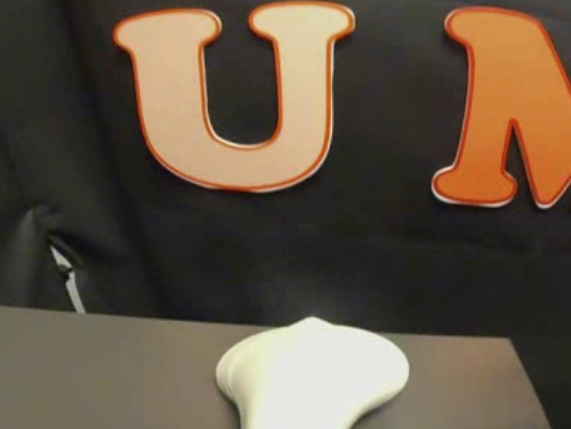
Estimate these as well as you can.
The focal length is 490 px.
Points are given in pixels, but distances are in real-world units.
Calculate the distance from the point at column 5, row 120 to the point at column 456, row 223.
About 78.4 centimetres.
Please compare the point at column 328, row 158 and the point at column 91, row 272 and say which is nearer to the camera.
The point at column 328, row 158.
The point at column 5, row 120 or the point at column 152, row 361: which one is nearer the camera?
The point at column 152, row 361.
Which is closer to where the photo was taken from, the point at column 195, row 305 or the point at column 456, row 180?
The point at column 456, row 180.
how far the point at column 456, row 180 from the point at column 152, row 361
About 51.8 centimetres.
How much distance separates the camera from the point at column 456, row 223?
About 68.4 centimetres.
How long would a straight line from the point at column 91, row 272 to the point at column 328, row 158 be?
About 55.7 centimetres.
